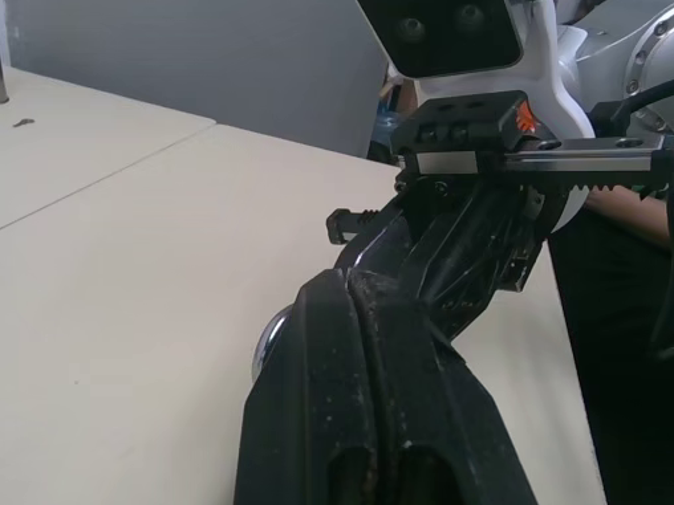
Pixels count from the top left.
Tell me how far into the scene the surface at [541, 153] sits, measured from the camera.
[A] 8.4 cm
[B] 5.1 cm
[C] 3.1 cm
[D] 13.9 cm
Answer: [D]
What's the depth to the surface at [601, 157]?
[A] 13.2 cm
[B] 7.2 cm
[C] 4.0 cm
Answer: [A]
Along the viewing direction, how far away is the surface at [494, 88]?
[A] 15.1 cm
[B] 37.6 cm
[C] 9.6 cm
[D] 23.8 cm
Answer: [A]
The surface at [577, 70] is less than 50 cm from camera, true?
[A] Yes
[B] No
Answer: [A]
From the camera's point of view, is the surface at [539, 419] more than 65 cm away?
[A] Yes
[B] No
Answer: [B]
